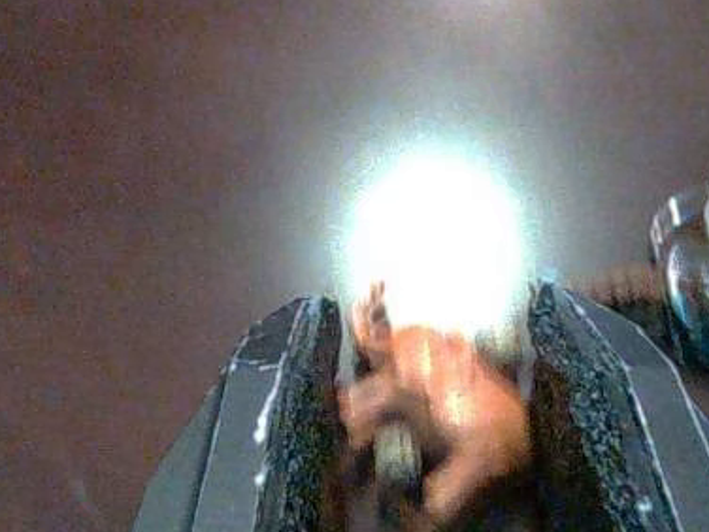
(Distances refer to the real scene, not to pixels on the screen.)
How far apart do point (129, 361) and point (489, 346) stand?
0.060m

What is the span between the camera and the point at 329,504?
113 millimetres

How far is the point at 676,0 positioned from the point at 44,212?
14.0 cm

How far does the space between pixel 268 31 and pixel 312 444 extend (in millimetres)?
110

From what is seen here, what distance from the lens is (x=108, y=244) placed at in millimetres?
144

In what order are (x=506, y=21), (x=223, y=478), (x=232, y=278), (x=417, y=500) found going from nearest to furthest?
(x=223, y=478), (x=417, y=500), (x=232, y=278), (x=506, y=21)

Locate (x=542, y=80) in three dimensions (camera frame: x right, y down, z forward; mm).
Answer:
(38, -38, 155)

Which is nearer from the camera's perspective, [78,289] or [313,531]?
[313,531]

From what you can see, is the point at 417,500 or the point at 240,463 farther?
the point at 417,500

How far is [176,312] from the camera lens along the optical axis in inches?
5.31

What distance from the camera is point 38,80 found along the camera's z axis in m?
0.168

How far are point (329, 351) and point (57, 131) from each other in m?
0.095

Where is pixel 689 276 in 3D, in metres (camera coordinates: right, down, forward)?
(0.054, 0.002, 0.123)

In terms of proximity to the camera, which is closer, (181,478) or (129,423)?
(181,478)

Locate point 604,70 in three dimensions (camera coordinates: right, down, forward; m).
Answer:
(0.051, -0.040, 0.155)

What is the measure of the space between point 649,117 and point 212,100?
0.290 feet

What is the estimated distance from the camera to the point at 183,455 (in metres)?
0.076

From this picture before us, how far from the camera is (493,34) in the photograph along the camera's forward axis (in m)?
0.162

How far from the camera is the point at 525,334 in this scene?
125 millimetres

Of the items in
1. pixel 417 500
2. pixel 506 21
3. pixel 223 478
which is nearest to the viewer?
pixel 223 478

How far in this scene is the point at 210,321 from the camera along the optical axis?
5.23 inches

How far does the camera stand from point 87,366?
0.131 m

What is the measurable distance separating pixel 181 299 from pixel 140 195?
0.086ft
